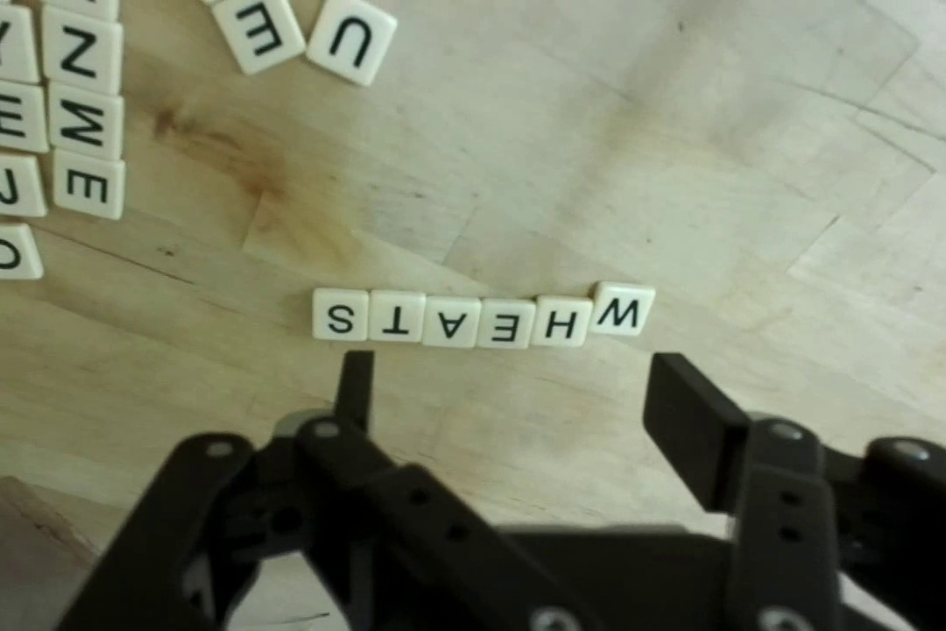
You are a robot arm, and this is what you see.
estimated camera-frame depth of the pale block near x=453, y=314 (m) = 0.217
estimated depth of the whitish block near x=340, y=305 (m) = 0.214
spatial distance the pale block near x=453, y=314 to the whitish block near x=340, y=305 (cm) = 3.8
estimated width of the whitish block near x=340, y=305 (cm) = 1.9
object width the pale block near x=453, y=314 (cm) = 1.8
